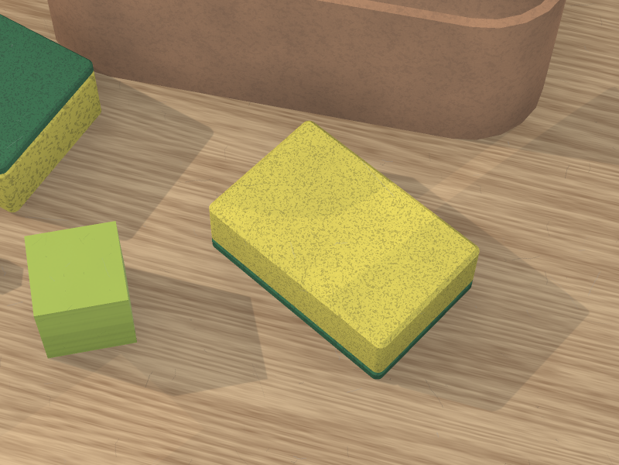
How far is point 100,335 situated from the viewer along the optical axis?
618 millimetres

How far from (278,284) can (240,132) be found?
0.099 meters

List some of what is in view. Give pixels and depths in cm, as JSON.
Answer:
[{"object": "sponge", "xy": [343, 248], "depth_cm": 61.8}]

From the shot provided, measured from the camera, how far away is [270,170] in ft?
2.097

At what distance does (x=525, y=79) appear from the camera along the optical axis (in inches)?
26.07

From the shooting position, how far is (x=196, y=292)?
64.5cm

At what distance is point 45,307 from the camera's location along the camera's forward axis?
59.4cm

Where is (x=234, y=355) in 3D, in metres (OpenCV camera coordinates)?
(-0.034, 0.055, 0.628)

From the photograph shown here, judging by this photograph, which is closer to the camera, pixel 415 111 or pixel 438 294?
pixel 438 294

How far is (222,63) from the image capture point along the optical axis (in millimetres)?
680

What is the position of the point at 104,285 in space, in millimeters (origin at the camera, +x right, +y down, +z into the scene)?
(-88, 23, 600)

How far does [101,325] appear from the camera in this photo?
611 mm

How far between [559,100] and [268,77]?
5.84 inches

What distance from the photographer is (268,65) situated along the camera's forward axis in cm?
67.3

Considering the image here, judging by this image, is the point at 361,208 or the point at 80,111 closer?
the point at 361,208

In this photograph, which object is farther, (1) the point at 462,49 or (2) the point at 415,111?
(2) the point at 415,111

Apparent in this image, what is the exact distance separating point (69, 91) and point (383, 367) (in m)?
0.197

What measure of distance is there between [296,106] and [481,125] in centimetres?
9.2
